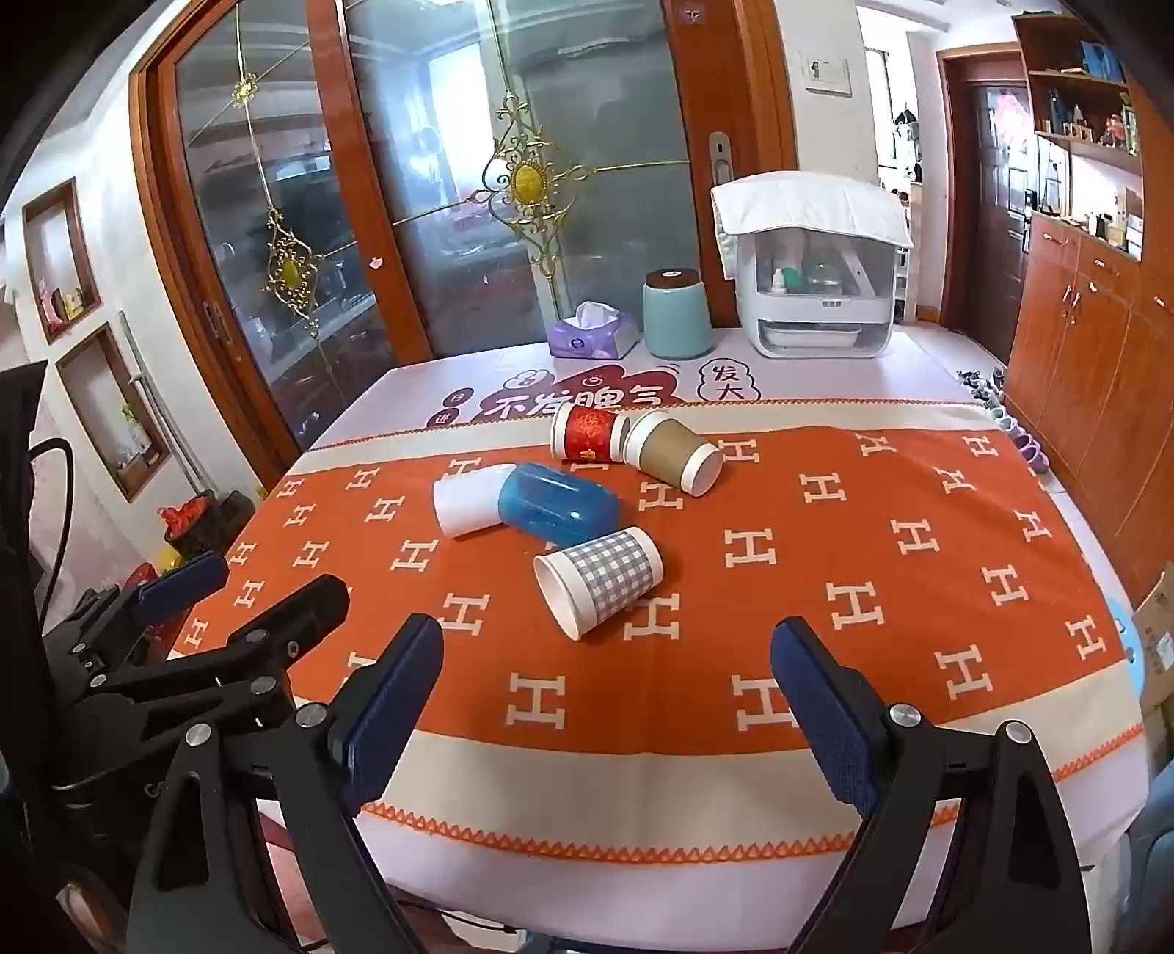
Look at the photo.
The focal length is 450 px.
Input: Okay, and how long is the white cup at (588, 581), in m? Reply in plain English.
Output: Along its longest axis, the white cup at (588, 581) measures 0.103 meters.
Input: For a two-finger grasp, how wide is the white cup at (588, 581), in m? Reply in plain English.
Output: The white cup at (588, 581) has a width of 0.059 meters.
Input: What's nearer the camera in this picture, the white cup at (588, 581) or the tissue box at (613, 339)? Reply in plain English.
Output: For the white cup at (588, 581) versus the tissue box at (613, 339), closer to the camera is the white cup.
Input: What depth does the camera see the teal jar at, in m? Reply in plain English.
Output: The camera is separated from the teal jar by 0.671 meters.
